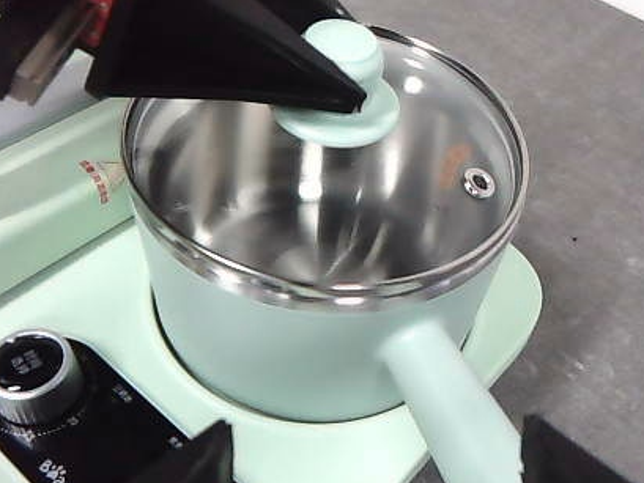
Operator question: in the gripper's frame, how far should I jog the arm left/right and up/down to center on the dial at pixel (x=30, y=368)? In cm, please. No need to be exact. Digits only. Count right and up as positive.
-13, -6
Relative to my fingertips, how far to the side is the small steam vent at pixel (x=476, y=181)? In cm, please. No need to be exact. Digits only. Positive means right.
4
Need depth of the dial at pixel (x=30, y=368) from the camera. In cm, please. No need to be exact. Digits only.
28
